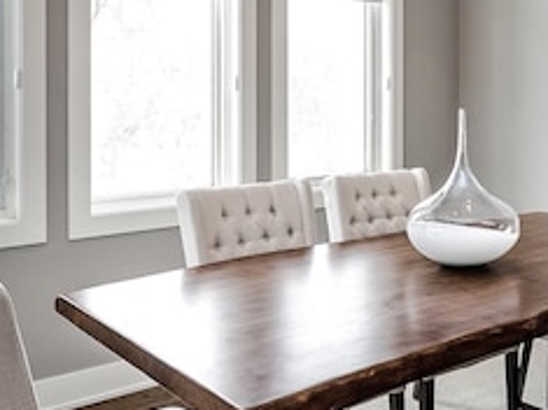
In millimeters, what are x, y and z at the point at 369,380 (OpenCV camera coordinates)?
(178, 322, 1444)

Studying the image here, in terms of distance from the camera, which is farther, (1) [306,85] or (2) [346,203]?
(1) [306,85]

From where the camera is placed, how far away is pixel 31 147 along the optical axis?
3.21 meters

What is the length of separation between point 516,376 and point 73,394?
5.88ft

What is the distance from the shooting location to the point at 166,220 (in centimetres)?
355

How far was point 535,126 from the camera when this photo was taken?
4.03 metres

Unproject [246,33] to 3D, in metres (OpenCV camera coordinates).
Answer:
(-0.12, -0.79, 3.65)

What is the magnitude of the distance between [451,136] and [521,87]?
0.56m

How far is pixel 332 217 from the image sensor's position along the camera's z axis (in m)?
2.94

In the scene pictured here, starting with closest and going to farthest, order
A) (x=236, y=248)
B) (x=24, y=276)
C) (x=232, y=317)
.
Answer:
(x=232, y=317)
(x=236, y=248)
(x=24, y=276)

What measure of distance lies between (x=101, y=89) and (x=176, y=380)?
218 centimetres

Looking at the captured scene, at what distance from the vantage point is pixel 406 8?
4.25m

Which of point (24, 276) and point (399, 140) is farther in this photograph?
point (399, 140)

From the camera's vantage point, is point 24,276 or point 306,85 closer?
point 24,276

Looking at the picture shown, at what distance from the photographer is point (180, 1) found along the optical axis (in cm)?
361

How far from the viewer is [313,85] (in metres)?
4.05

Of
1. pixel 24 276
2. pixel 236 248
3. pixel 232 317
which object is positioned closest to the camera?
pixel 232 317

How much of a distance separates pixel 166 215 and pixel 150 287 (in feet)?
4.72

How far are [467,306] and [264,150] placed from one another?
2.08m

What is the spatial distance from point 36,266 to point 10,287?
12 cm

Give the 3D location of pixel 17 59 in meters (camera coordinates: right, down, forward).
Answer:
(-0.95, -0.56, 3.18)

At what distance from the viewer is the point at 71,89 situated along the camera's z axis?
10.8 feet

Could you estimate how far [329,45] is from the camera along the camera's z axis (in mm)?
4106
